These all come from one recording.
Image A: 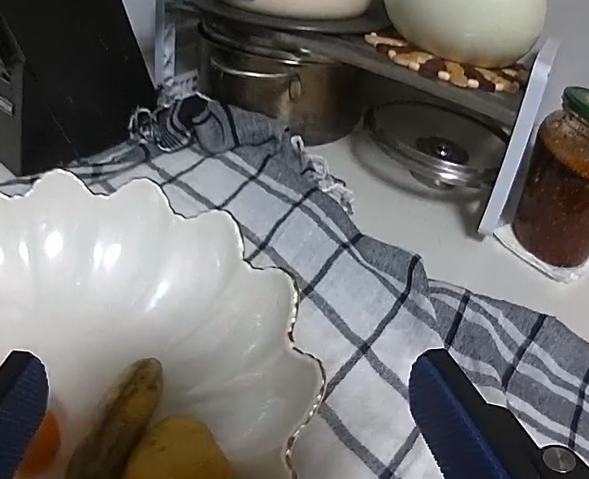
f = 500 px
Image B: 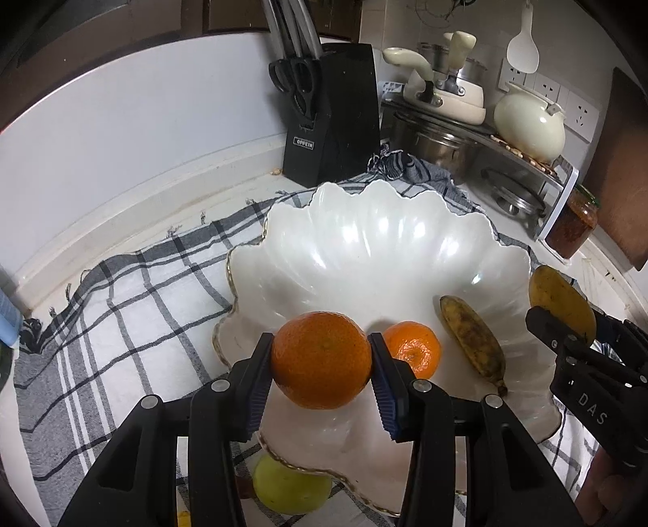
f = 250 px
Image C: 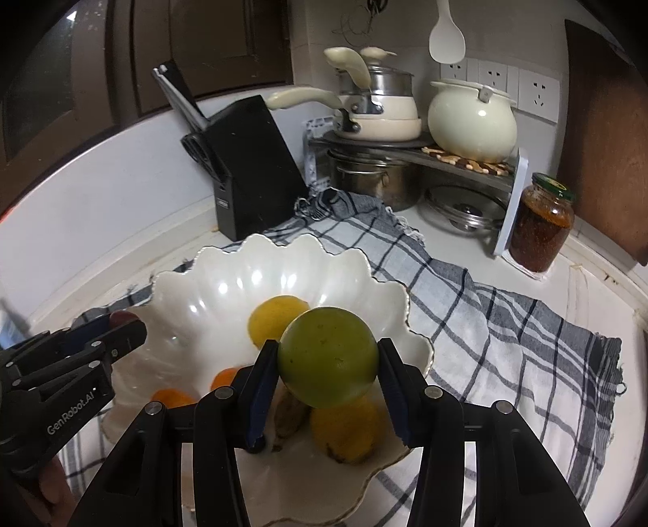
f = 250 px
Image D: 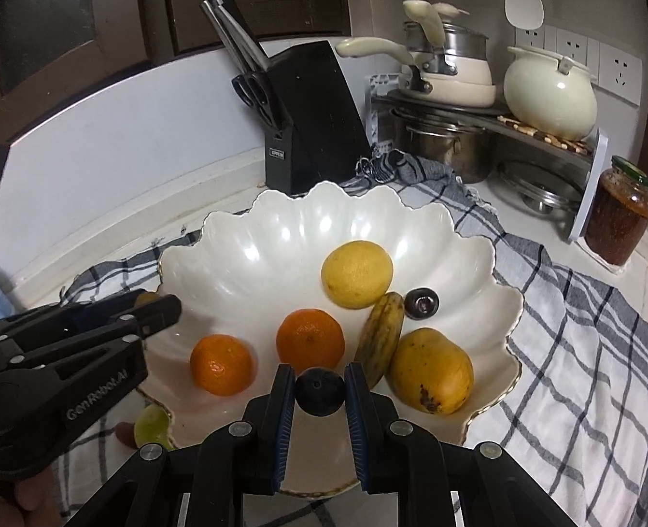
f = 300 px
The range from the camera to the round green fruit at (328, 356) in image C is 93 mm.
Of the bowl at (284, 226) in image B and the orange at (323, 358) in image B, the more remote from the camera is the bowl.
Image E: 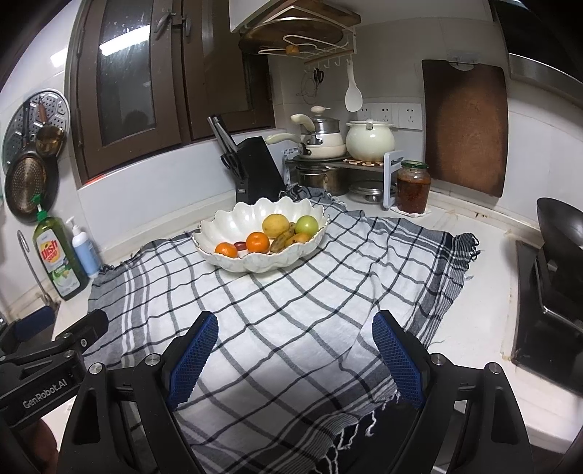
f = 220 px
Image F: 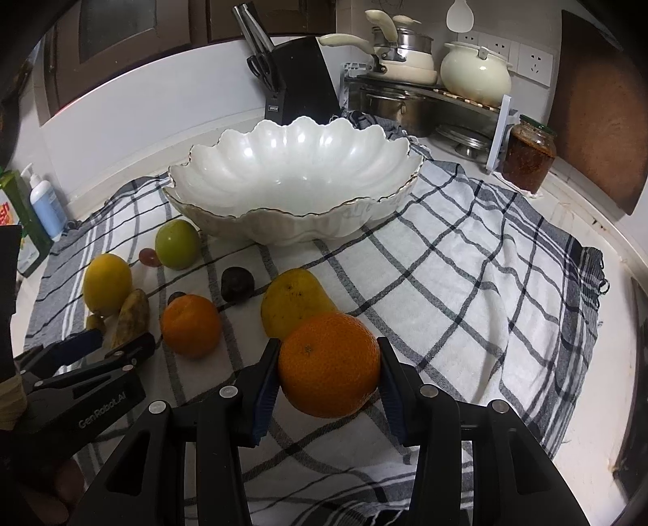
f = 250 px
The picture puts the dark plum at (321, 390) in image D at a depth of 102 mm.
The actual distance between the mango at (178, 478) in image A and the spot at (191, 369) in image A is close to 102 mm.
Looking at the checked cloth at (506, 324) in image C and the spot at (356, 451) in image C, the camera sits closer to the spot at (356, 451) in image C.
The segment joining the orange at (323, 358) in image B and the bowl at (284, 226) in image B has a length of 141 mm.
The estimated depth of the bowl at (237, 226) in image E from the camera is 549 mm.
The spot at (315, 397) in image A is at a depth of 211 mm.
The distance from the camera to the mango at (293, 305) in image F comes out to 151 mm.
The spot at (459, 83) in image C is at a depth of 243 mm.
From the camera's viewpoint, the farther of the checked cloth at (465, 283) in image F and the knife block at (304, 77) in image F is the knife block.
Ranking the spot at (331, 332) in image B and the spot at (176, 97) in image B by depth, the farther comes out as the spot at (176, 97) in image B.
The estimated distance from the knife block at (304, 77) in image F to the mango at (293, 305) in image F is 471 mm.
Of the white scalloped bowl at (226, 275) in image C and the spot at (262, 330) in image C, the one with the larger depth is the white scalloped bowl at (226, 275) in image C.
